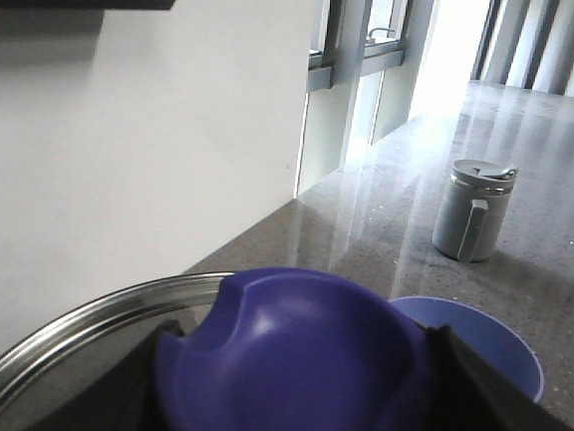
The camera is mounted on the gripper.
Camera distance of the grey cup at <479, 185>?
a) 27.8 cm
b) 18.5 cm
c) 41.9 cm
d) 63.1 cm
d)
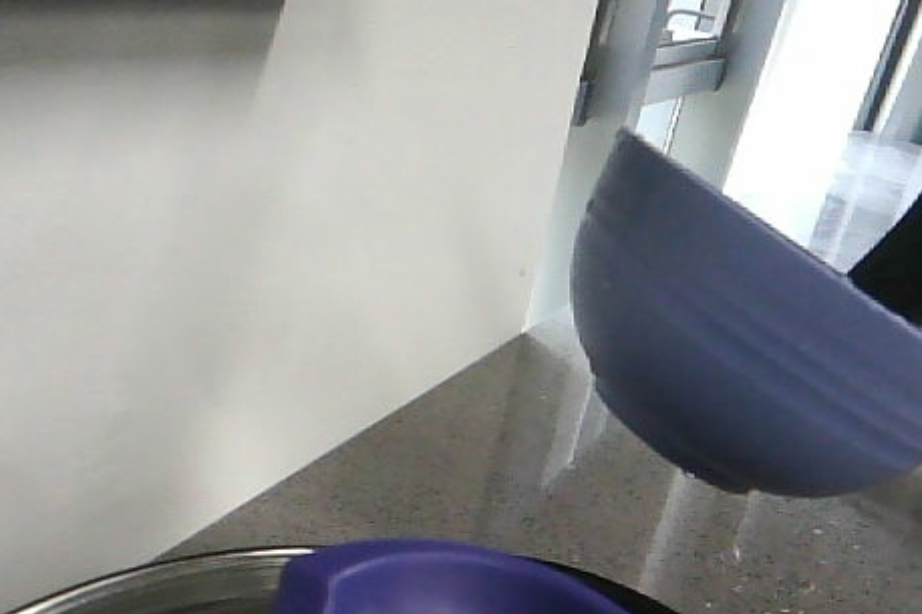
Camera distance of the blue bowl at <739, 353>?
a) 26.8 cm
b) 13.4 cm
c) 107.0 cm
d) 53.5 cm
a)
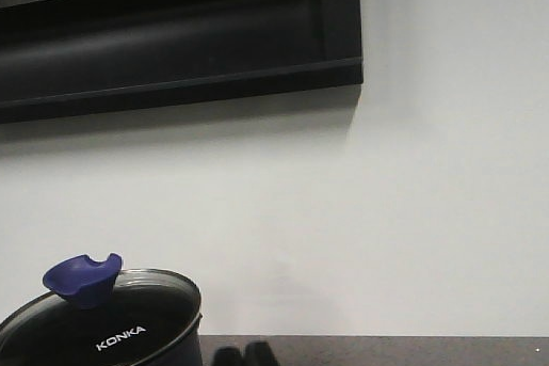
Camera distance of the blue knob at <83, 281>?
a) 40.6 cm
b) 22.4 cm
a)
